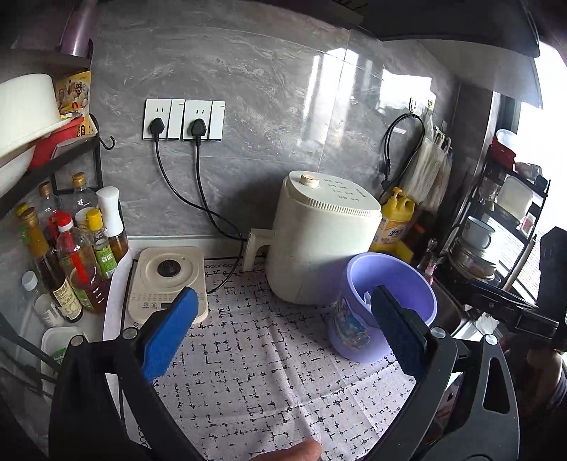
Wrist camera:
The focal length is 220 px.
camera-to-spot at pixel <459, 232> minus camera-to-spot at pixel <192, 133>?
27.3 cm.
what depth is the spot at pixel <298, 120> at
47.3 cm.
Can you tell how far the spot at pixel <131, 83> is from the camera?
29.1 cm.
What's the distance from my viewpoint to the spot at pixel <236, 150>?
46.5 cm.
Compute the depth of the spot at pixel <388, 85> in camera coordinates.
47.9 cm.
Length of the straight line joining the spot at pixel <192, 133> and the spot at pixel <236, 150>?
11.1 cm.
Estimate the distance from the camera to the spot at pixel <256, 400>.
27.5 cm.
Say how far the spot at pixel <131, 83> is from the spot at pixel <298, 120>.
39.4 cm.
